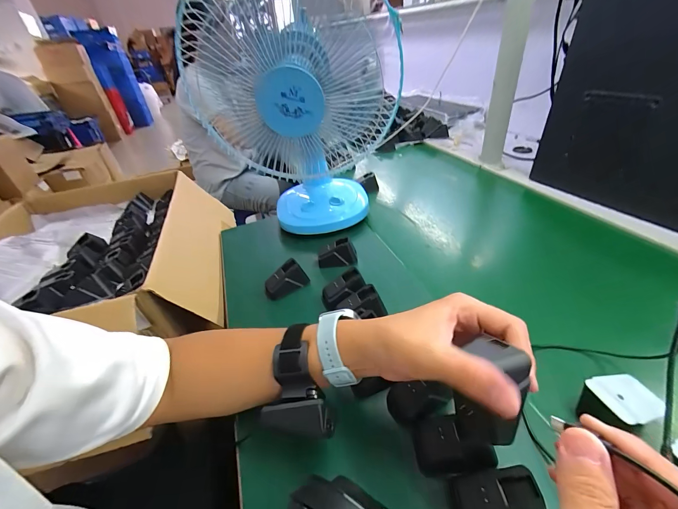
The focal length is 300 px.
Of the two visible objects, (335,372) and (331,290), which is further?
(331,290)

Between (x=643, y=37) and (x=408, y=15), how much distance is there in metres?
1.04

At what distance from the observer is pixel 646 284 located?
58.0 cm

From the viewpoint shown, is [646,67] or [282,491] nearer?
[282,491]

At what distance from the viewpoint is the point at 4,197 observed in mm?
1807

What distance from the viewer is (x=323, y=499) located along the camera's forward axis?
0.808 ft

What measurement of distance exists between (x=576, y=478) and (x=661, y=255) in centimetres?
62.9

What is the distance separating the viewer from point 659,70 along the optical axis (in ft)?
1.60

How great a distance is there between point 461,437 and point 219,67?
0.74 m

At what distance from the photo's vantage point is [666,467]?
136 mm

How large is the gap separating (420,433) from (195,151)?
1.37 meters

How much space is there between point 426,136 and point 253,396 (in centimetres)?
98.1

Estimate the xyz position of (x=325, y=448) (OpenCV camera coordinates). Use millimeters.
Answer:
(-15, 204, 314)

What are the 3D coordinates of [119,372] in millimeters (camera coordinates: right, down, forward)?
(-188, 102, 257)

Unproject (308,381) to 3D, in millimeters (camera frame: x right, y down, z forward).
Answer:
(-29, 121, 285)

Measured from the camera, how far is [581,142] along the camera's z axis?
0.61 metres

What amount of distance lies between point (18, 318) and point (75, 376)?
2.29 inches

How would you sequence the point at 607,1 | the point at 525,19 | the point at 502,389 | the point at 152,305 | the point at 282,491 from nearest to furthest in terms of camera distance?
the point at 502,389 → the point at 282,491 → the point at 152,305 → the point at 607,1 → the point at 525,19

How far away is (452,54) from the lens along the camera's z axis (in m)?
1.40

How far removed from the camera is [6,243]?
2.048ft

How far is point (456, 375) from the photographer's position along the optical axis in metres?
0.19

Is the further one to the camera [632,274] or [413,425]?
[632,274]

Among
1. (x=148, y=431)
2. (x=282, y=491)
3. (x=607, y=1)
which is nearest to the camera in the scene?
(x=282, y=491)
